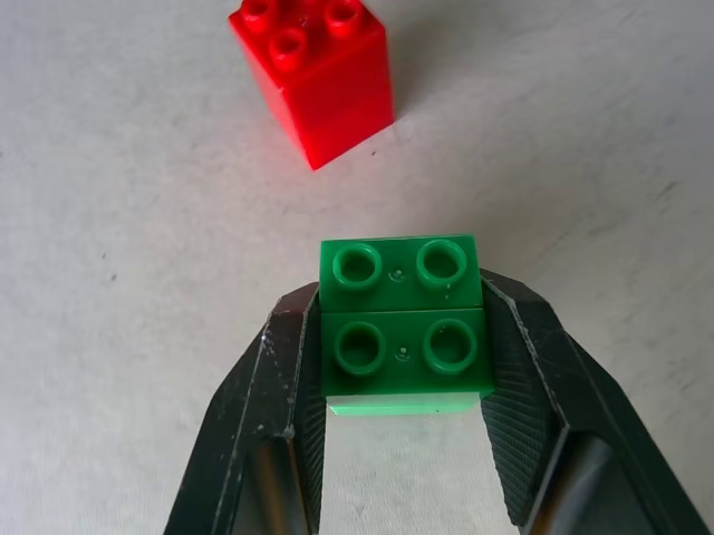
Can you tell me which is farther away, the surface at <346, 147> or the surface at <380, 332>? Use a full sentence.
Of the surface at <346, 147> and the surface at <380, 332>, the more distant from the viewpoint is the surface at <346, 147>.
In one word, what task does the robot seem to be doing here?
Grasping
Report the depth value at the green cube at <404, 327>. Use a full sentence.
Looking through the camera, the green cube at <404, 327> is about 86 millimeters away.
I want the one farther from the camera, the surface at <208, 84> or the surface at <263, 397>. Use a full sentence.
Of the surface at <208, 84> and the surface at <263, 397>, the one sitting further away is the surface at <208, 84>.
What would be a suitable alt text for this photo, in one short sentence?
Green and red studded toy blocks with a dark gripper over a pale grey surface.
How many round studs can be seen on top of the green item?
Four studs
